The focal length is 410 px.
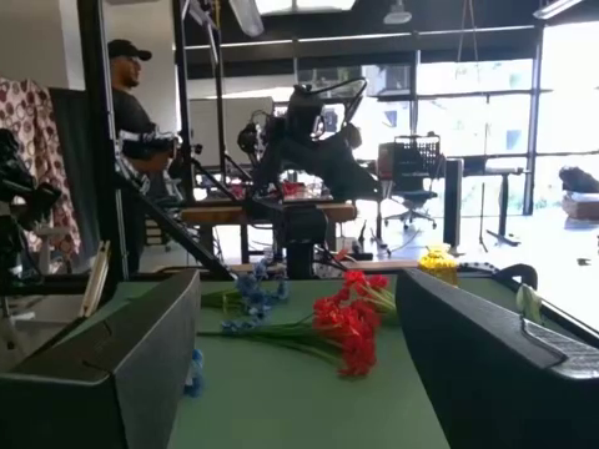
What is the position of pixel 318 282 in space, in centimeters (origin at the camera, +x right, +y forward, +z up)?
(3.4, 76.4, -10.8)

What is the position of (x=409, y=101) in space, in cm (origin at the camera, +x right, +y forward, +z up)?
(123.1, 463.8, 138.3)

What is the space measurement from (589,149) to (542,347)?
540.3 cm

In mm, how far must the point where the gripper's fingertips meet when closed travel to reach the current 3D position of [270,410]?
343

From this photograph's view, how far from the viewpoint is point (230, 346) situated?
54.0 cm

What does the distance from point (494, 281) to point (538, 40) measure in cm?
481.4

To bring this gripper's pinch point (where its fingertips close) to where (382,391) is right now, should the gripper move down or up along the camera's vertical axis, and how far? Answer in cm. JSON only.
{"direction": "down", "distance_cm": 15.8}

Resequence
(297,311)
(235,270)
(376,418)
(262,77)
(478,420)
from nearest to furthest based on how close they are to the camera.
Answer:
1. (478,420)
2. (376,418)
3. (297,311)
4. (235,270)
5. (262,77)

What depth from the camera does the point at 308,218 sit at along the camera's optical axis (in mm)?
751

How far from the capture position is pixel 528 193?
15.135 feet

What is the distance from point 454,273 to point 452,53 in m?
4.697

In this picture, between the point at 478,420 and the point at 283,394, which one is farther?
the point at 283,394

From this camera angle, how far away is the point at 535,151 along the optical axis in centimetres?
458.0

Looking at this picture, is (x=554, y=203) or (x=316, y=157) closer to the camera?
(x=316, y=157)

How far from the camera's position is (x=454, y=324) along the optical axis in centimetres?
8.2

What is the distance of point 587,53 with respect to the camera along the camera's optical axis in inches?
172.67

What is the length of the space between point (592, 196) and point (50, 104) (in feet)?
17.590

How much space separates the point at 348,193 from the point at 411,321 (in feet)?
2.143

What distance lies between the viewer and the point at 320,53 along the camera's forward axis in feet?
14.917

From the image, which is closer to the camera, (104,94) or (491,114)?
(104,94)

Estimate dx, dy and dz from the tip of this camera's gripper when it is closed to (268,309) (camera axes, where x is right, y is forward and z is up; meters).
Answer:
(-0.052, 0.535, -0.118)

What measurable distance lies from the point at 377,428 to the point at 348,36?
4.769 metres

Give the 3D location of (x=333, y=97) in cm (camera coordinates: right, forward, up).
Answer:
(6.0, 73.2, 22.8)

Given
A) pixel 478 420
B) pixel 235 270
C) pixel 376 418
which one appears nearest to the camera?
pixel 478 420

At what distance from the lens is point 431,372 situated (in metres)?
0.092

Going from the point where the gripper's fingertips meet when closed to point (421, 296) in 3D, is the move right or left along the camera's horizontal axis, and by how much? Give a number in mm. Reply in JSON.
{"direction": "right", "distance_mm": 25}

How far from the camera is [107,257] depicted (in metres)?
0.747
